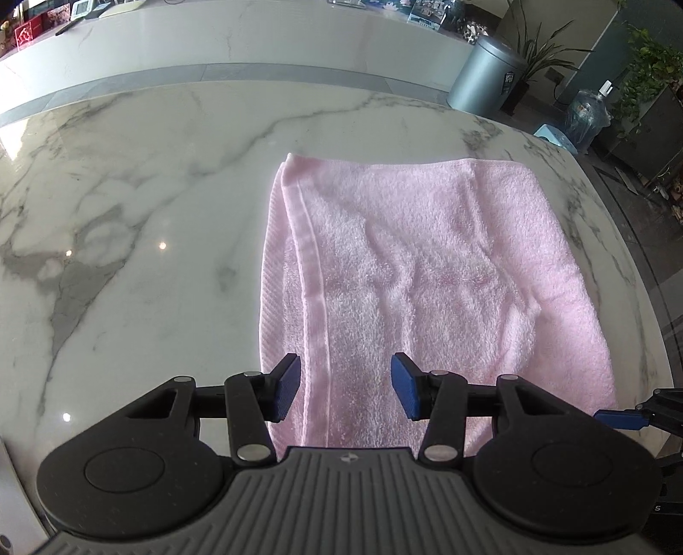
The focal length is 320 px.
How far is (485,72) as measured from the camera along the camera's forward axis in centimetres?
95.8

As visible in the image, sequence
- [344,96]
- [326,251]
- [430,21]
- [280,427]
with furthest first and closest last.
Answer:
1. [430,21]
2. [344,96]
3. [326,251]
4. [280,427]

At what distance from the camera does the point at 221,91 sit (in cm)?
28.1

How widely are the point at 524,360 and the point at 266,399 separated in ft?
0.571

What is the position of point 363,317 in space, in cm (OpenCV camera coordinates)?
(0.9, 1.9, 18.5)

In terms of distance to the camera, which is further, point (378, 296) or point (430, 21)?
point (430, 21)

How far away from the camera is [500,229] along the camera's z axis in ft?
0.824

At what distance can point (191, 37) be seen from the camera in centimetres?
80.0

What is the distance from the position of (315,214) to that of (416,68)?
1284 millimetres

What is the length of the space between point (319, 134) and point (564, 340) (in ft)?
0.927

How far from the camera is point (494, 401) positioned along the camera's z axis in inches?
3.47

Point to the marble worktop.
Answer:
[128, 214]

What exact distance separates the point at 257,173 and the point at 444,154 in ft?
0.661

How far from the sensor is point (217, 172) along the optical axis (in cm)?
22.8

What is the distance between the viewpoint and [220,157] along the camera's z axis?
0.236 m

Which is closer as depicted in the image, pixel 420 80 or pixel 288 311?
pixel 288 311

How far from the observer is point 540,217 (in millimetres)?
245

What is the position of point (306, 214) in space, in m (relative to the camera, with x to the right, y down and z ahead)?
(-0.029, -0.051, 0.224)
